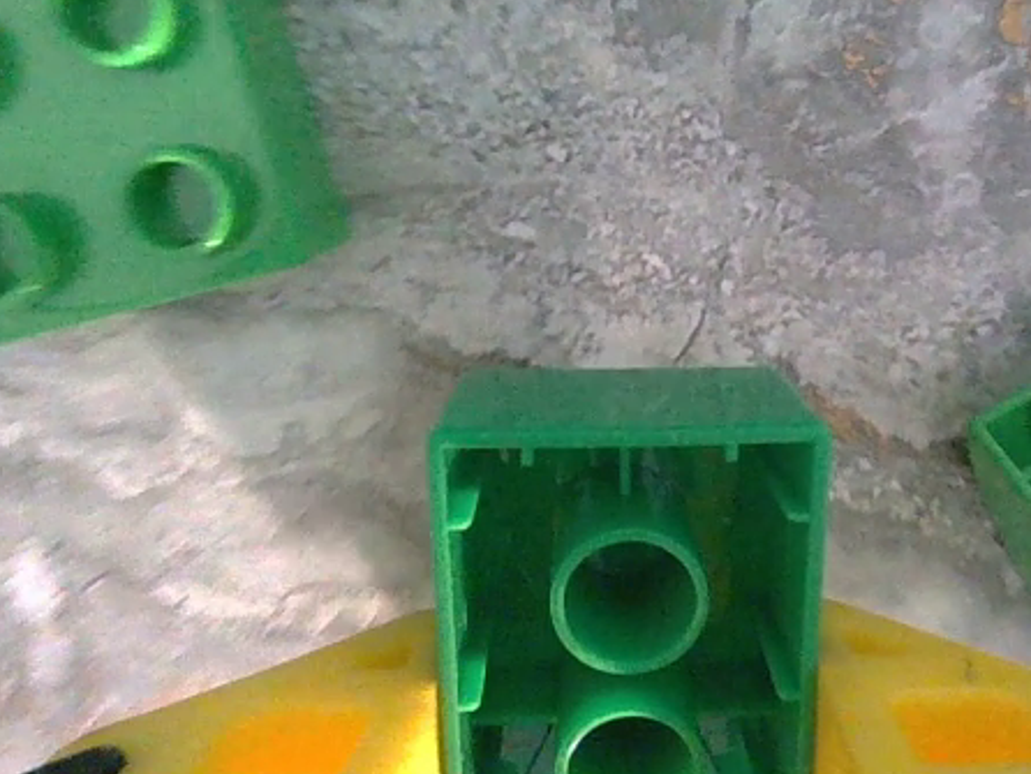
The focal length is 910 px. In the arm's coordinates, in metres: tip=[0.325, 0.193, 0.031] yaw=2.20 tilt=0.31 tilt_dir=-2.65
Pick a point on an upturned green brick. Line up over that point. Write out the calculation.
Upturned green brick: pixel (627, 564)
Spot straight below the gripper: (628, 652)
Error right in the image ≈ 0.001 m
Error up in the image ≈ 0.009 m
Image right, in the arm's axes = (cos(yaw), sin(yaw)) = (cos(2.20), sin(2.20)) = (-0.589, 0.808)
Image up, in the arm's axes = (-sin(yaw), cos(yaw)) = (-0.808, -0.589)
Move = error right × image right + error up × image up = 0.001 × (-0.589, 0.808) + 0.009 × (-0.808, -0.589) = (-0.008, -0.004) m
New position = tip + move = (0.325, 0.193) + (-0.008, -0.004) = (0.317, 0.189) m
Length of the move = √((-0.008)² + (-0.004)²) = 0.009 m
Lined up before moving (within 0.02 m)? 0.009 < 0.02, so yes
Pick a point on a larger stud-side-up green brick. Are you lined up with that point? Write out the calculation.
Larger stud-side-up green brick: pixel (84, 102)
Spot straight below the gripper: (628, 652)
Error right in the image ≈ -0.044 m
Error up in the image ≈ 0.055 m
Image right, in the arm's axes = (cos(yaw), sin(yaw)) = (cos(2.20), sin(2.20)) = (-0.589, 0.808)
Image up, in the arm's axes = (-sin(yaw), cos(yaw)) = (-0.808, -0.589)
Move = error right × image right + error up × image up = -0.044 × (-0.589, 0.808) + 0.055 × (-0.808, -0.589) = (-0.019, -0.068) m
New position = tip + move = (0.325, 0.193) + (-0.019, -0.068) = (0.306, 0.125) m
Length of the move = √((-0.019)² + (-0.068)²) = 0.071 m
Lined up (within 0.02 m)? 0.071 ≥ 0.02, so no
